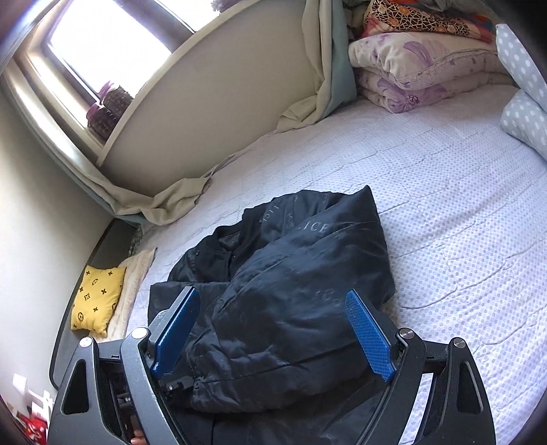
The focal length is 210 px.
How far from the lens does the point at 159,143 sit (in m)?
0.828

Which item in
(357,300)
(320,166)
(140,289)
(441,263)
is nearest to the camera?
(357,300)

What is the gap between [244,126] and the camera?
2.640 ft

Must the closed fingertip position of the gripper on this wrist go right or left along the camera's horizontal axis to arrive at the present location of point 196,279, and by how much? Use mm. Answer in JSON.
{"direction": "left", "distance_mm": 172}

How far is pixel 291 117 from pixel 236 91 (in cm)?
24.9

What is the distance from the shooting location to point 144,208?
881mm

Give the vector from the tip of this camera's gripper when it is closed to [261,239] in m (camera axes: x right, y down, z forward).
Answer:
(-0.017, -0.028, 0.247)

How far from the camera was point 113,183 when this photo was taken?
95.4 centimetres

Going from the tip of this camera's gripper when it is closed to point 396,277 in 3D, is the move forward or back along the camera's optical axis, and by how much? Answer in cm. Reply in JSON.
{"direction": "forward", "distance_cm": 8.4}

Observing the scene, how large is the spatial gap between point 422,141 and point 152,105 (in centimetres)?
97.4

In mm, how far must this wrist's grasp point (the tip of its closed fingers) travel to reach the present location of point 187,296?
53

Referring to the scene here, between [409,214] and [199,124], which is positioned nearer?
[409,214]

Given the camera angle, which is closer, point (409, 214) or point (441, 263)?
point (441, 263)

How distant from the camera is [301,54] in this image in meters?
0.573

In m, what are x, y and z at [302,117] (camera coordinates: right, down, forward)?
(0.113, -0.408, 0.654)

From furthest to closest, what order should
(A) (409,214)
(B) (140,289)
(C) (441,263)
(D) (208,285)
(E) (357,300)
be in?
(B) (140,289) → (D) (208,285) → (A) (409,214) → (C) (441,263) → (E) (357,300)

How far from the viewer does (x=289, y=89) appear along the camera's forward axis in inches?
27.12

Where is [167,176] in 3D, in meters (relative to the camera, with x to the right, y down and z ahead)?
(-0.520, -0.294, 0.956)

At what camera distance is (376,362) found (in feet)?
0.222

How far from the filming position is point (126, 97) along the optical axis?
0.675 m

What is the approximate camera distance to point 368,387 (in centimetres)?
14.4

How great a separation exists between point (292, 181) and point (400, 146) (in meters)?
0.258

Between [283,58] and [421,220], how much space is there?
0.755 meters

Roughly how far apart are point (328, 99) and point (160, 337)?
0.681 metres

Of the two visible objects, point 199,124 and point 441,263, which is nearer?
point 441,263

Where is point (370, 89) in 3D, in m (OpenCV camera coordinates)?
(0.286, -0.414, 0.448)

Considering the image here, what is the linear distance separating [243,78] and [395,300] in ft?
2.790
